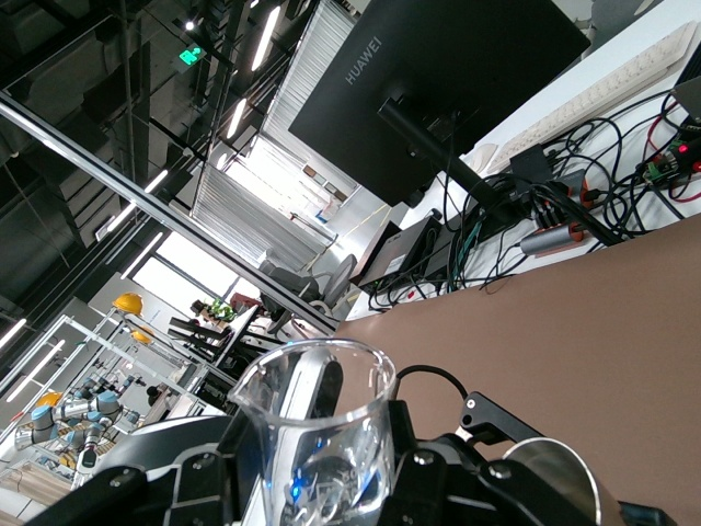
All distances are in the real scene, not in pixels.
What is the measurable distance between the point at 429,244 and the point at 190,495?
0.943 metres

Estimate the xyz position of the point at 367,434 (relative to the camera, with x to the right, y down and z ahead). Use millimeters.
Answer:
(4, 54, 134)

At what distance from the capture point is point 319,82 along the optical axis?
0.852 metres

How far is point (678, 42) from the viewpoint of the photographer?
694 millimetres

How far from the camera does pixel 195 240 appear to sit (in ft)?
3.872

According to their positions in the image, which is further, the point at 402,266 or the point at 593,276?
the point at 402,266

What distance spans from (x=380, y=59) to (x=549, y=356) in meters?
0.582

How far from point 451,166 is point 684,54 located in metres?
0.394

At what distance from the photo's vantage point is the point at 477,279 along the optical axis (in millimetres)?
780

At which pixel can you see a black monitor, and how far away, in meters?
[438, 78], 0.760 meters

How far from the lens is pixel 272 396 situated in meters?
0.156

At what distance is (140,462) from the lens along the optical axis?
359mm

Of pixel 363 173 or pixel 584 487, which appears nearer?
pixel 584 487

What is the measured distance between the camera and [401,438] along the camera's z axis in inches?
5.03

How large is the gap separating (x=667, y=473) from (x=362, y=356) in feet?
1.055

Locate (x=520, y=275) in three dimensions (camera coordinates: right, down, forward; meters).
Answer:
(0.262, 0.017, 0.663)

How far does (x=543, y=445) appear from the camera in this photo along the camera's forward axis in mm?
316

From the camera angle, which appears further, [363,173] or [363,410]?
[363,173]
